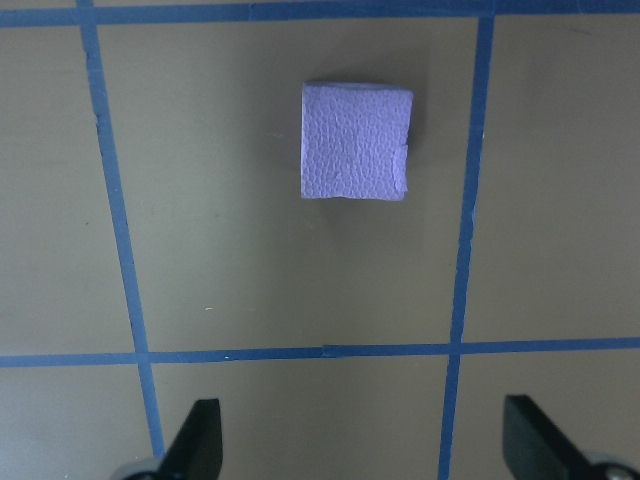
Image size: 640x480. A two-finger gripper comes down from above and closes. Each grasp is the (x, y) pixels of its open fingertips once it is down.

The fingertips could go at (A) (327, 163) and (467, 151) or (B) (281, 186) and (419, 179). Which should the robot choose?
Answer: B

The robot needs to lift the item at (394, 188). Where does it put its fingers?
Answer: [[283, 137], [417, 137]]

